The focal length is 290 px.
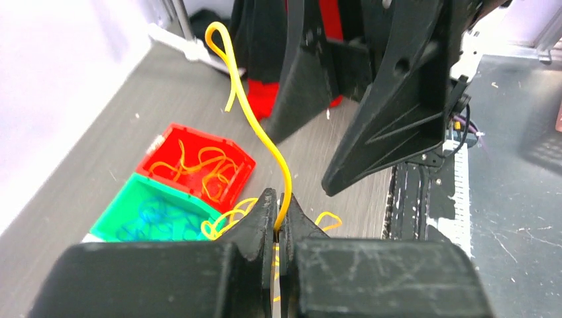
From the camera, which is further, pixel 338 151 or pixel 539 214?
pixel 539 214

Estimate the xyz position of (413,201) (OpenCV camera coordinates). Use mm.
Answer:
(242, 73, 517)

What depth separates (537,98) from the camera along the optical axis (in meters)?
0.608

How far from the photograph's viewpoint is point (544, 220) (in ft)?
1.565

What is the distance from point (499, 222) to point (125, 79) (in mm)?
898

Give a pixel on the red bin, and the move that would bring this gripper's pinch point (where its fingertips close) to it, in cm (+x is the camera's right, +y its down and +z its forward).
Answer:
(242, 169), offset (-7.0, -0.2, 38.8)

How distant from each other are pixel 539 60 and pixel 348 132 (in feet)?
2.580

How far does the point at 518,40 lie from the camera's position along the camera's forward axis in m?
0.697

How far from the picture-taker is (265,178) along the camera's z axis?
0.572m

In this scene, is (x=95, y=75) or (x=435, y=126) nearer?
(x=435, y=126)

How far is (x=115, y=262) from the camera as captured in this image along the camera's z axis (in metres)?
0.033

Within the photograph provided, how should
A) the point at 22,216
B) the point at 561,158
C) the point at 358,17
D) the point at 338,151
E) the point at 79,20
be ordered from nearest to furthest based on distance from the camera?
the point at 338,151 → the point at 358,17 → the point at 561,158 → the point at 22,216 → the point at 79,20

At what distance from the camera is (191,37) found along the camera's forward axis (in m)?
0.741

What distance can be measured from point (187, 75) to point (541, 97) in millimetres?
821

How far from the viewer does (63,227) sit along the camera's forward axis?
55.5 centimetres

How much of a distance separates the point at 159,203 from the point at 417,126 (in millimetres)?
508

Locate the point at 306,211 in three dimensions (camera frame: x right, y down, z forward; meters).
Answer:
(0.047, 0.092, 0.528)

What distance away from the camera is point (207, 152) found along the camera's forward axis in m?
0.574
